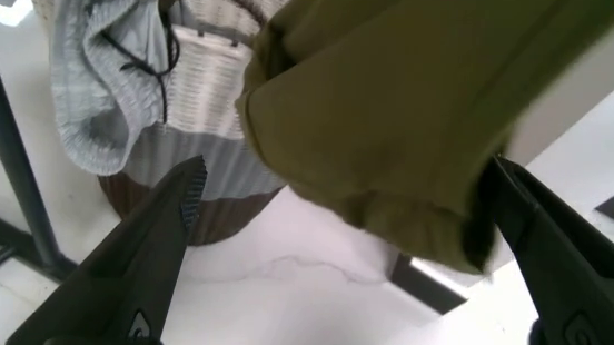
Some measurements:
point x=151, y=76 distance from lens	15.2 inches
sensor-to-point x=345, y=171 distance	7.2 inches
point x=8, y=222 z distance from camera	25.5 inches
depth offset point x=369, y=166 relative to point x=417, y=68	1.1 inches
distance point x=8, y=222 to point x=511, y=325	42.3 inches
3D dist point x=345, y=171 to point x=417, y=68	2.4 inches
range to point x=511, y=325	33.4 inches
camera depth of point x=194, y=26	15.5 inches
